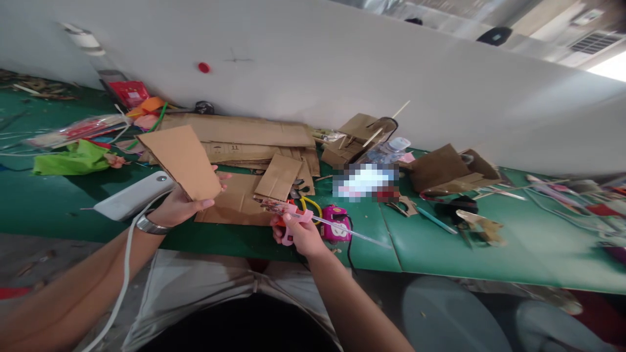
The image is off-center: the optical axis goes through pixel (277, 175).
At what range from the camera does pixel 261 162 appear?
47.2 centimetres

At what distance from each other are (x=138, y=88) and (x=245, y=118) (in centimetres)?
35.3

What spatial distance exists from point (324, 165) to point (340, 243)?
30.7 centimetres

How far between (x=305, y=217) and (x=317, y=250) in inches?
3.12

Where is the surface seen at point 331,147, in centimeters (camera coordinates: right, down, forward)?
(16.3, -11.2, 46.4)

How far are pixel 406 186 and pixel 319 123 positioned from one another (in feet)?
1.49

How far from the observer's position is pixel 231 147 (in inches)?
18.65

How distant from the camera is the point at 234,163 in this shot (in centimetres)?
45.6

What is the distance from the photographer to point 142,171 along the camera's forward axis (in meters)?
0.40

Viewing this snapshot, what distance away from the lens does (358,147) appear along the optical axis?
45.4cm

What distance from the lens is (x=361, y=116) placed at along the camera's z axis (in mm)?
383

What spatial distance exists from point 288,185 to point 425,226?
431mm

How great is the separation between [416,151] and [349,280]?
79.1cm

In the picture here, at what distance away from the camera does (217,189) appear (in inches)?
12.75

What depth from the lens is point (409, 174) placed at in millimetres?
567

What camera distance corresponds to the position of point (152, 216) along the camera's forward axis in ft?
0.88

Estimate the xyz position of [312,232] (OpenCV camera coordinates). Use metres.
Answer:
(0.066, 0.145, 0.296)

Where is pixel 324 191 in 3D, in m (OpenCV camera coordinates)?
(0.141, 0.062, 0.462)
